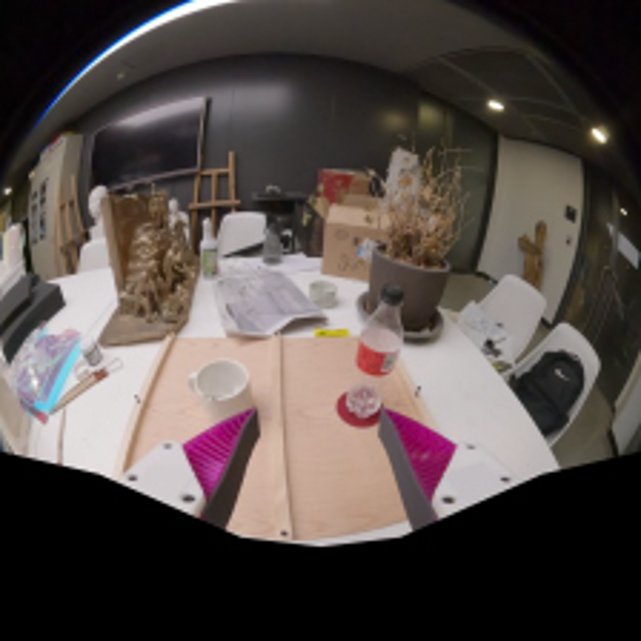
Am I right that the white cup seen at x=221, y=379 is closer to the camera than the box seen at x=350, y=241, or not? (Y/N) Y
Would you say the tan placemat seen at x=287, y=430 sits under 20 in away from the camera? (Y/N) Y
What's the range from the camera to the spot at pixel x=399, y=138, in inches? 82.6 in
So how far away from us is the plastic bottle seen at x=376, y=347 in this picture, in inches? 11.8 in
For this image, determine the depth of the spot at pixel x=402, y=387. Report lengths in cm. 48.7 cm
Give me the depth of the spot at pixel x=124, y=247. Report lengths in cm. 53.2 cm
